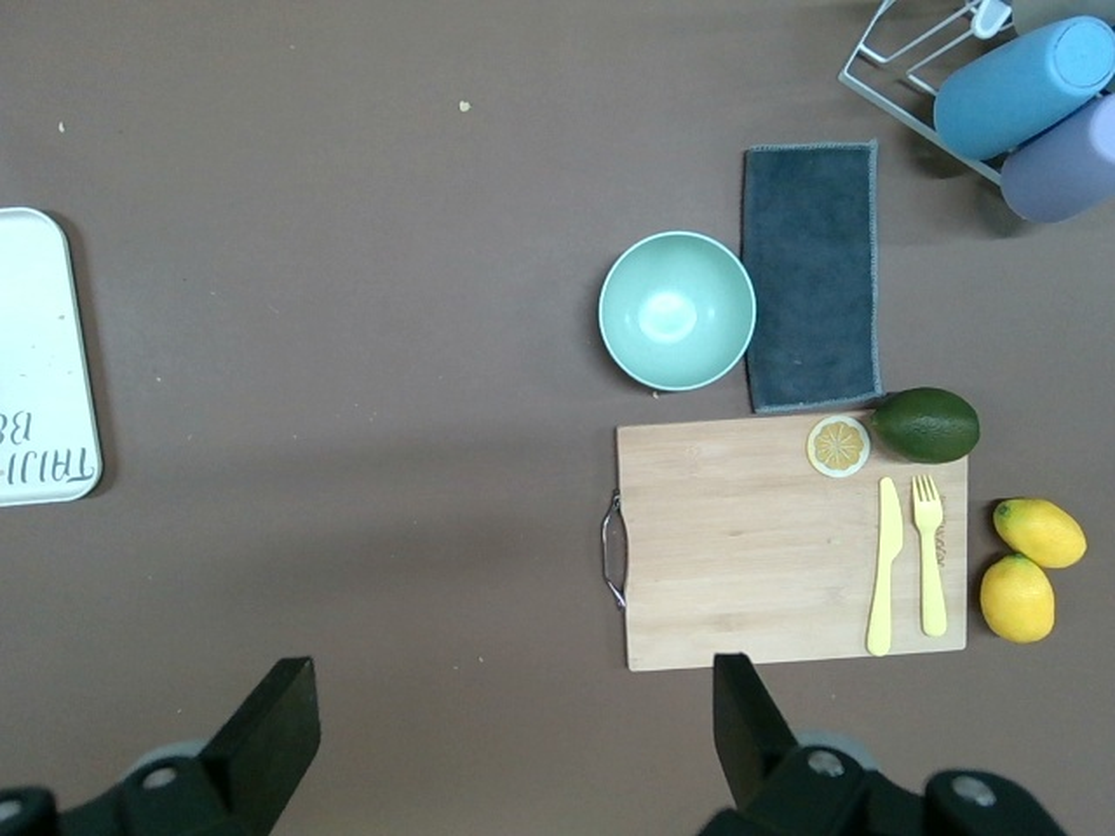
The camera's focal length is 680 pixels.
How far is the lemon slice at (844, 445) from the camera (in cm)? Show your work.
Physical size ~ 5.9 cm
Edge pixels: (807, 445), (870, 445)
Apparent size = 870 - 807 = 63 px
Depth = focal length * physical size / apparent size = 680 * 5.9 / 63 = 63.7 cm
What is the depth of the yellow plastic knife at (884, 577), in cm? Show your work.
Physical size ~ 16.7 cm
Edge pixels: (878, 656), (893, 484)
Apparent size = sqrt((893 - 878)**2 + (656 - 484)**2) = 173 px
Depth = focal length * physical size / apparent size = 680 * 16.7 / 173 = 65.6 cm
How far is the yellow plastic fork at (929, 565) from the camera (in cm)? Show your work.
Physical size ~ 15.6 cm
Edge pixels: (926, 475), (933, 636)
Apparent size = sqrt((933 - 926)**2 + (636 - 475)**2) = 161 px
Depth = focal length * physical size / apparent size = 680 * 15.6 / 161 = 65.9 cm
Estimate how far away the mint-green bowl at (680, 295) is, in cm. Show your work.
Physical size ~ 13.3 cm
Edge pixels: (677, 232), (677, 389)
Apparent size = 389 - 232 = 157 px
Depth = focal length * physical size / apparent size = 680 * 13.3 / 157 = 57.6 cm
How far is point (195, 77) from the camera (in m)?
0.592
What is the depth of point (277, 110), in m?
0.596
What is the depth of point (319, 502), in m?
0.632
